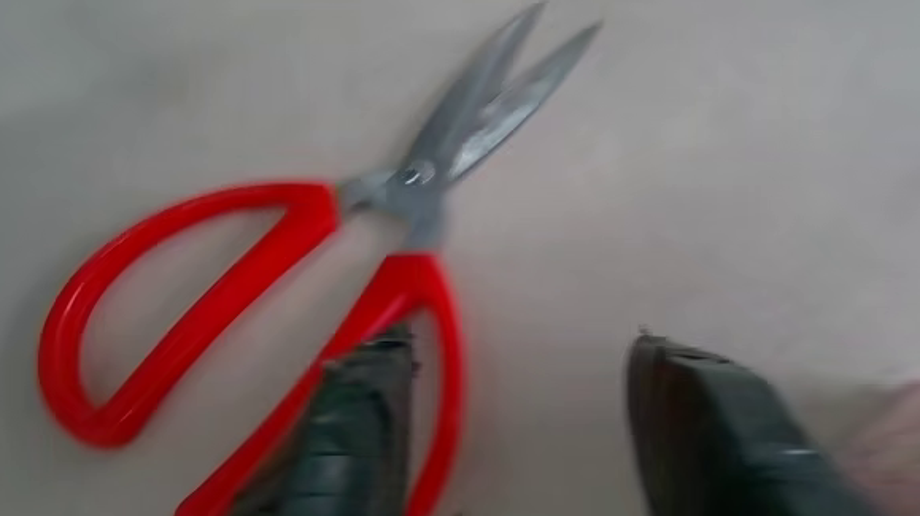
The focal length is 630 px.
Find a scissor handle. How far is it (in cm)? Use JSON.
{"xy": [407, 283], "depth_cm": 14.0}
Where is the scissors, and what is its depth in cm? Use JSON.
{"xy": [482, 110], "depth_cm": 16.0}
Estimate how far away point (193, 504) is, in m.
0.123
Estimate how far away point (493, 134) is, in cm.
15.7
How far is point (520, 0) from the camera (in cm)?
17.3
